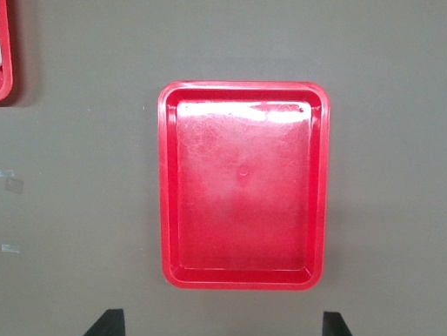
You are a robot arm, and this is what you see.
- Is the plain red tray located at (243, 186) small enough across to fit a 20 centimeters opening?
- no
- Estimate the distance between the camera and the plain red tray located at (243, 186). Roughly is fine. Reply in plain English.
- 56 centimeters or so.
